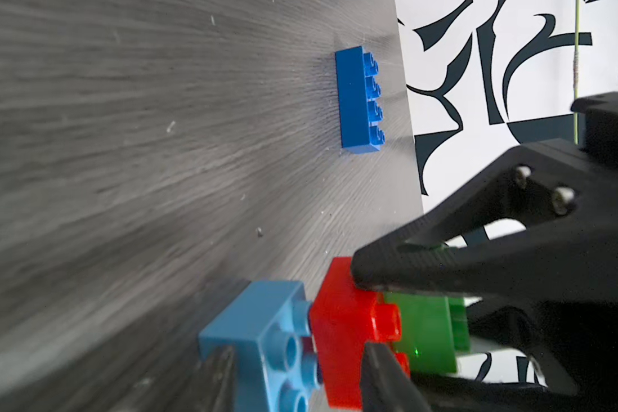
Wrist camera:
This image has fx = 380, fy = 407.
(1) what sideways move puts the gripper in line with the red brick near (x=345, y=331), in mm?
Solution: 14 millimeters right
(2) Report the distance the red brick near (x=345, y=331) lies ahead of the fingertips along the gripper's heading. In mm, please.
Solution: 8 millimeters
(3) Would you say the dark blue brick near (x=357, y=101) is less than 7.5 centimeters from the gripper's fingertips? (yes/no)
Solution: no
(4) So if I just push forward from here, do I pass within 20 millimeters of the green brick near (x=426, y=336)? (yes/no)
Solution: no
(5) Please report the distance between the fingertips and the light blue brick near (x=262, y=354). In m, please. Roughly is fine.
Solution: 0.01 meters
